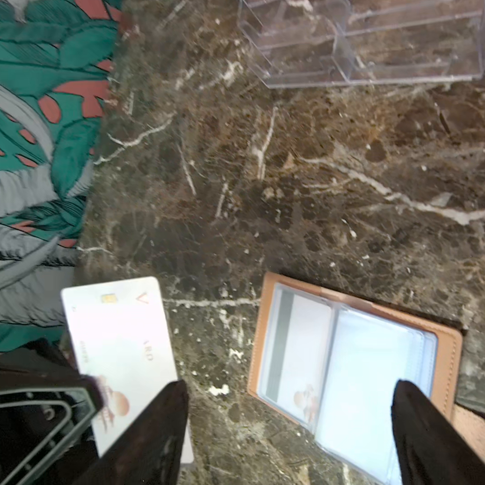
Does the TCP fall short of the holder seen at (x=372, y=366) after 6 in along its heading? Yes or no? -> no
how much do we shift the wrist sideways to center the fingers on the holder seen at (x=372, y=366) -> 6 cm right
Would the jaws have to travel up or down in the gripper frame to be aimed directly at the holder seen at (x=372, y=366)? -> down
